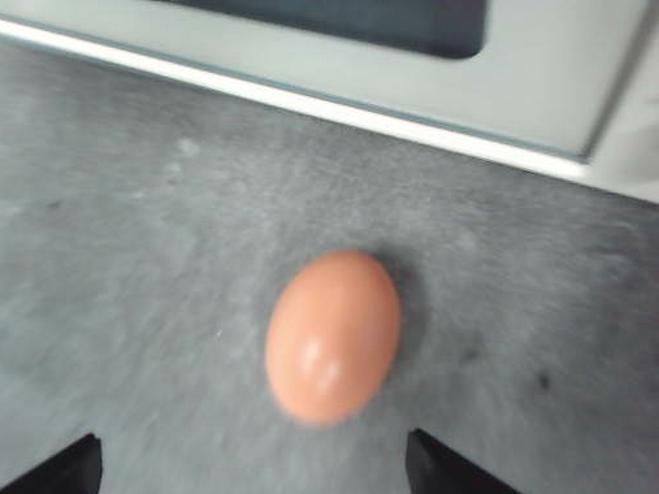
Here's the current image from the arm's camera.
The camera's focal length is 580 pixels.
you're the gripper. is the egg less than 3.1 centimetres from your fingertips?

Nope.

